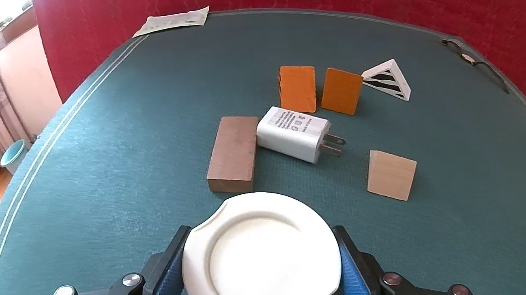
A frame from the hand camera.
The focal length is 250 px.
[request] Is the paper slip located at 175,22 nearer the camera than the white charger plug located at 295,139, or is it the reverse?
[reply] white charger plug
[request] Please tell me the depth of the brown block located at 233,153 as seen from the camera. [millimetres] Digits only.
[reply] 155
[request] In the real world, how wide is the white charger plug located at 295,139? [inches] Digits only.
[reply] 1.3
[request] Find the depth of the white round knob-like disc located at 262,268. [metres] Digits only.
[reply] 0.094
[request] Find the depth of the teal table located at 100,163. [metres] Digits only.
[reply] 0.172
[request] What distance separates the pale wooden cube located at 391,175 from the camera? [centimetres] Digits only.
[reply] 14.4
